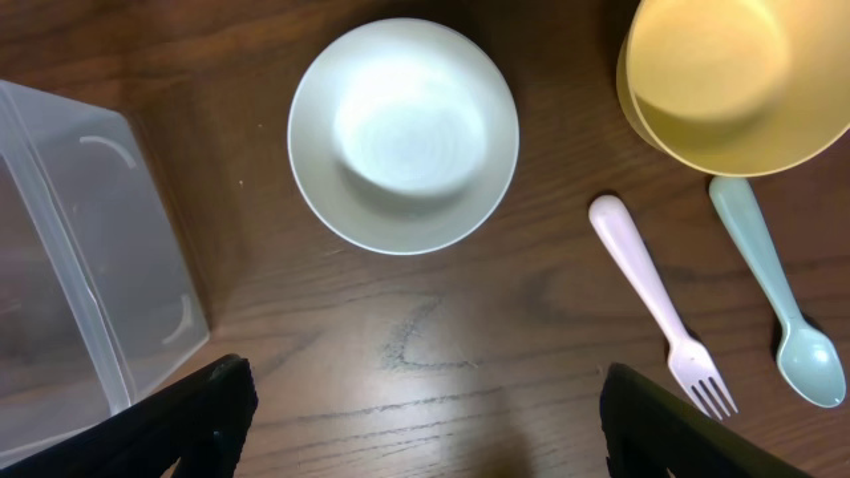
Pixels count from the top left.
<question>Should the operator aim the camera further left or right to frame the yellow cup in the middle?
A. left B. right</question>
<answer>B</answer>
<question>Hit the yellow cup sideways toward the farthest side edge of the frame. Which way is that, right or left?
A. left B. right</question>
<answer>A</answer>
